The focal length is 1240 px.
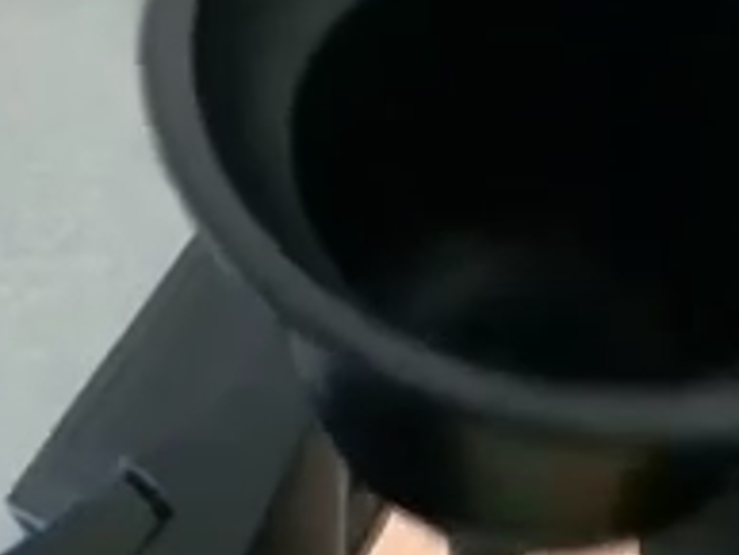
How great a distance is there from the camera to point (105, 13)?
1660 mm

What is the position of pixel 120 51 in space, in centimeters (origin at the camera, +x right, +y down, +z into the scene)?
(-32.9, -30.1, 162.3)

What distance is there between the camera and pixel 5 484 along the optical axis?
51.80 inches

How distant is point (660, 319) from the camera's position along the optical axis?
9.3cm

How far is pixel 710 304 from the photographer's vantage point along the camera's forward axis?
9.0 cm

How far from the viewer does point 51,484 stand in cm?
78.0

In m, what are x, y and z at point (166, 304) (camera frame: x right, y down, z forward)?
(-0.135, 0.016, 0.834)

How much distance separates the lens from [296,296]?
0.056 metres

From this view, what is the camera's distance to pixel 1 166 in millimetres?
1526

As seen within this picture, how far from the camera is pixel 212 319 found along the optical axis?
2.709 ft

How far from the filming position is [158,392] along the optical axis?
31.70 inches

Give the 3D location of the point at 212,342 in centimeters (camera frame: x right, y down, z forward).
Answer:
(-10.2, 4.0, 81.8)
